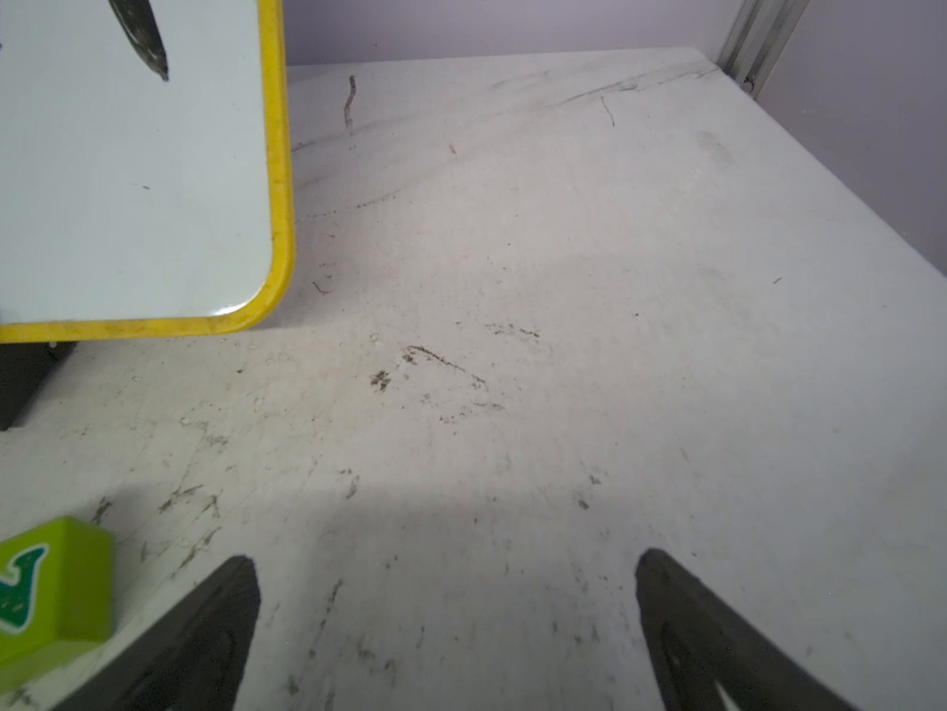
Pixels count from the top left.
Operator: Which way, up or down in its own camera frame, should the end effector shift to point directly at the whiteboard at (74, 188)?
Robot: Up
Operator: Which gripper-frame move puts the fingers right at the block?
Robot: 0.101 metres to the left, 0.006 metres down, 0.003 metres back
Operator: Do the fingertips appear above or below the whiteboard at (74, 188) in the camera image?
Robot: Below
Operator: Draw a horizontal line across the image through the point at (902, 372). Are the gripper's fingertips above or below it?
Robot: Below
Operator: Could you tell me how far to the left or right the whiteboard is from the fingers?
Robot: 0.117 metres to the left
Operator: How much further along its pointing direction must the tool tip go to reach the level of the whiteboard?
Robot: About 0.070 metres
